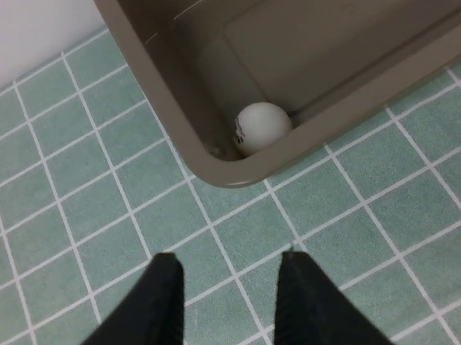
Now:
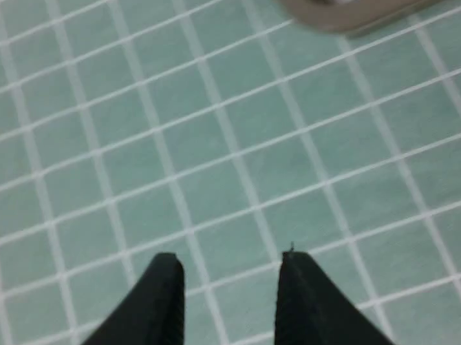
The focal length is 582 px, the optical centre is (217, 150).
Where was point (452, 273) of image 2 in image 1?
out of view
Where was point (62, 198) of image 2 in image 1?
out of view
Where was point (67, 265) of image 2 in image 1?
out of view
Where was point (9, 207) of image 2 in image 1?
out of view
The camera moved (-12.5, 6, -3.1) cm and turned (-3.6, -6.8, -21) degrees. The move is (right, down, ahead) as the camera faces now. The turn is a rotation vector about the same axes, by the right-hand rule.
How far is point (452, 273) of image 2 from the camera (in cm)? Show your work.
In image 1: out of view, so can't triangulate
Estimated depth ≈ 38.2 cm
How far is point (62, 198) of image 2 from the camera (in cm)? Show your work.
In image 1: out of view, so can't triangulate
Estimated depth ≈ 47.4 cm
